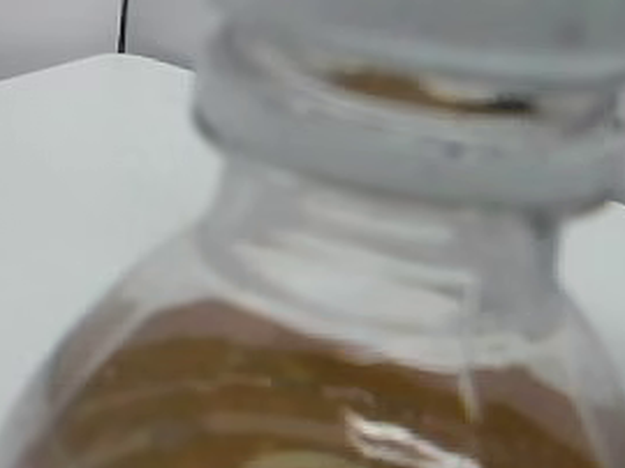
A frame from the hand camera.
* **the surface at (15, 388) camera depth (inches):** 15.3
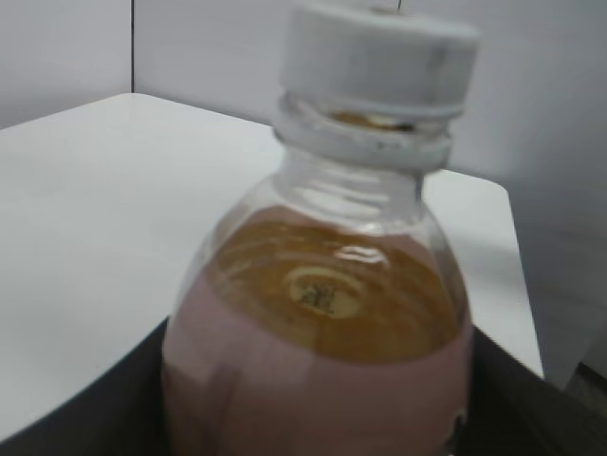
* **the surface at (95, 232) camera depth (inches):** 15.2
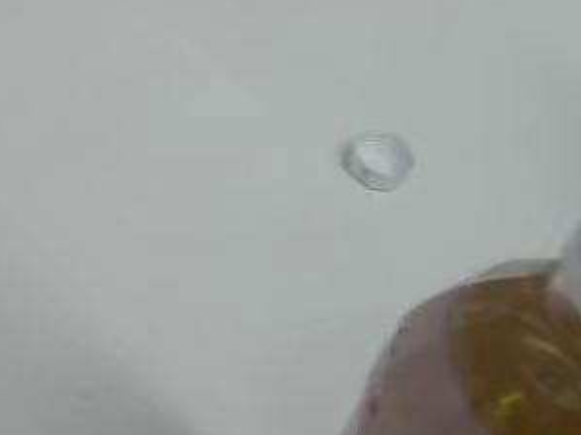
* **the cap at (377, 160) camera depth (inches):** 18.0
